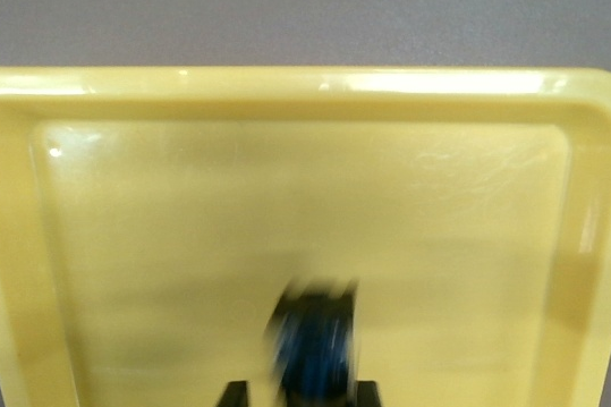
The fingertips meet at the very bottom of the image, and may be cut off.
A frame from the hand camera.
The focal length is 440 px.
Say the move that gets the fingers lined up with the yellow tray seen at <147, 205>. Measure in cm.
left by 8.8 cm; up by 7.2 cm

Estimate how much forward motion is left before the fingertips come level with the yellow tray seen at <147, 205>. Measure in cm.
8.5 cm

